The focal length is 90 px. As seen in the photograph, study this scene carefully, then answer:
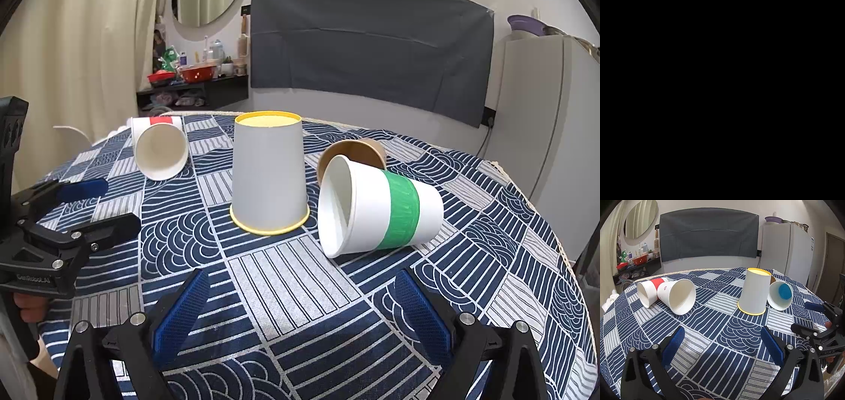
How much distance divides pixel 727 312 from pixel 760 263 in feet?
3.739

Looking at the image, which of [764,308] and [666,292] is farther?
[764,308]

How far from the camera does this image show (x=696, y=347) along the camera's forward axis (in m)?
0.131

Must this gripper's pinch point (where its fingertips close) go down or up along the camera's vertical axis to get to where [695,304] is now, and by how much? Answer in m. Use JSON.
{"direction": "up", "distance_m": 0.023}

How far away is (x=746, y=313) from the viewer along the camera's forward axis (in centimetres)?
20.4

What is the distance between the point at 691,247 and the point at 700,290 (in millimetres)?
832

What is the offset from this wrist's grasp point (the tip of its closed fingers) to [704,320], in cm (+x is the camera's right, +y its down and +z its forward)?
(-3.4, 0.6, 5.0)

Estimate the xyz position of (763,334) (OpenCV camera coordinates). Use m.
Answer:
(0.051, 0.042, 0.103)

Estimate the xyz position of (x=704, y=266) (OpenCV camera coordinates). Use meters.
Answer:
(-0.195, -0.382, 1.018)

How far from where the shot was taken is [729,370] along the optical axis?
103 mm

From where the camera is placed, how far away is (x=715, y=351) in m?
0.129

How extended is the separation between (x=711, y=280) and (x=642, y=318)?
0.273m

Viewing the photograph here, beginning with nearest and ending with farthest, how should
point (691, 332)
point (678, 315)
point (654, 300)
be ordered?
point (691, 332), point (678, 315), point (654, 300)

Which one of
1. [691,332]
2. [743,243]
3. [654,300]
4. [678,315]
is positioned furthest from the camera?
[743,243]

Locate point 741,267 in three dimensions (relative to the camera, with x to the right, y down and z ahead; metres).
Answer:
(0.242, -0.409, 1.105)

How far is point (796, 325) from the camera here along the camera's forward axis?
0.118 metres

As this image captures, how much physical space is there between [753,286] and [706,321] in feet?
0.375

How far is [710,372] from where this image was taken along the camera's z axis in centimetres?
9.8

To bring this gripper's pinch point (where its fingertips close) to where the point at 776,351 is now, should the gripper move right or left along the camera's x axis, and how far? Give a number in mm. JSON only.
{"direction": "right", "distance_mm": 49}

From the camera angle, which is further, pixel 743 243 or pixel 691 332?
pixel 743 243

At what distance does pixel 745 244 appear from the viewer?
0.951m

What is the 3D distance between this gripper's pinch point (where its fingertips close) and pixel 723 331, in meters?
0.038

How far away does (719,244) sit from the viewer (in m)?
0.908

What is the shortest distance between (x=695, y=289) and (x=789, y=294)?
0.254 meters

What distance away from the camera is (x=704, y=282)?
0.333 metres

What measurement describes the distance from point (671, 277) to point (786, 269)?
0.919 meters

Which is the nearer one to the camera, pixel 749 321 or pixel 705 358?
pixel 705 358
